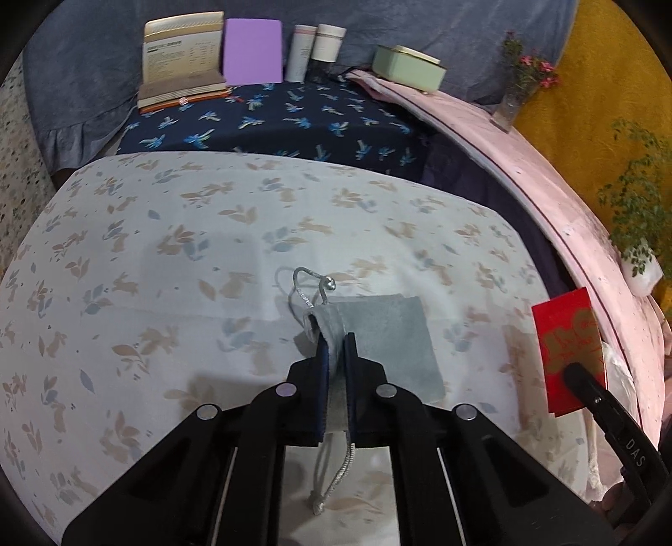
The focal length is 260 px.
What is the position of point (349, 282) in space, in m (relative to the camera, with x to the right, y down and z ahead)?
(0.009, 0.006, 0.182)

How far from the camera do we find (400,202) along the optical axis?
9.97 inches

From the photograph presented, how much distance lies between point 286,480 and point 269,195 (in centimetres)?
21.5

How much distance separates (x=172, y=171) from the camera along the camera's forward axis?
0.215 metres

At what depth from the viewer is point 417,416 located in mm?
62

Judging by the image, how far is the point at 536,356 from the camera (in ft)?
0.586

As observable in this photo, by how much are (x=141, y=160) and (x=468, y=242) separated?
0.383 meters

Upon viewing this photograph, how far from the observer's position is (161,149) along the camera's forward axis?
280mm

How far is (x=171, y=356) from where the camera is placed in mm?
122

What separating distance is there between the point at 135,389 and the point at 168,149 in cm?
33.2

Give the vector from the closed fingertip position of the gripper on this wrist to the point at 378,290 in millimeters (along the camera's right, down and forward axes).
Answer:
(30, -22, 53)

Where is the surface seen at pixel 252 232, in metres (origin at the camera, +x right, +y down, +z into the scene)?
(-0.065, -0.031, 0.190)

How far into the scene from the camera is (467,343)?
0.172m

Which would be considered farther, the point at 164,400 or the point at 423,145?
the point at 423,145

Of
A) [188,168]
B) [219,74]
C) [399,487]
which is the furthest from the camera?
[219,74]

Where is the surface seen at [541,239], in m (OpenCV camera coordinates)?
(0.422, -0.069, 0.406)

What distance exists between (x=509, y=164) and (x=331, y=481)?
512mm

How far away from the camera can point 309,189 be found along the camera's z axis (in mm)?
234

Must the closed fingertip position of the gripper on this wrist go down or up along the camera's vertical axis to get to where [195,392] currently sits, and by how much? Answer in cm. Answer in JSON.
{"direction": "down", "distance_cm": 3.1}

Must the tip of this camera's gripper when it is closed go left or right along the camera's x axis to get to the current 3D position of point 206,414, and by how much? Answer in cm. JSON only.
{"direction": "left", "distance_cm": 3.7}

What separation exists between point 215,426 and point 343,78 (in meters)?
0.855

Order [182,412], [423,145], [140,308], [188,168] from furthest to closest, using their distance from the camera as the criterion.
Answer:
[423,145]
[188,168]
[140,308]
[182,412]

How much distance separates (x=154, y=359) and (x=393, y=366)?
0.137 m

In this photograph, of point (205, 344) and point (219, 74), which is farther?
point (219, 74)

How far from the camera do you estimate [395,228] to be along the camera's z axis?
227 millimetres

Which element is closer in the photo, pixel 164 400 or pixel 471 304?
pixel 164 400

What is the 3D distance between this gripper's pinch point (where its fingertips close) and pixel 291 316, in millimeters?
40
